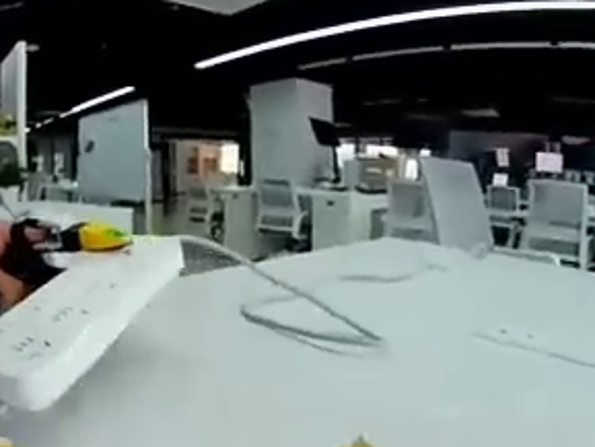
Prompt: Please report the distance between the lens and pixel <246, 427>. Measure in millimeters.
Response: 266 mm

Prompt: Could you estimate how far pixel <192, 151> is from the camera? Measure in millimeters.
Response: 5404 mm

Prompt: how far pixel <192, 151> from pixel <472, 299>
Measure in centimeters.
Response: 515.1 cm

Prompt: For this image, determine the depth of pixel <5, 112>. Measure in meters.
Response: 2.949 m

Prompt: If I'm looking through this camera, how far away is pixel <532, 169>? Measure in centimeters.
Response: 508.3 cm

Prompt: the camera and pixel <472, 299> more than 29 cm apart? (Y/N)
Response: Y

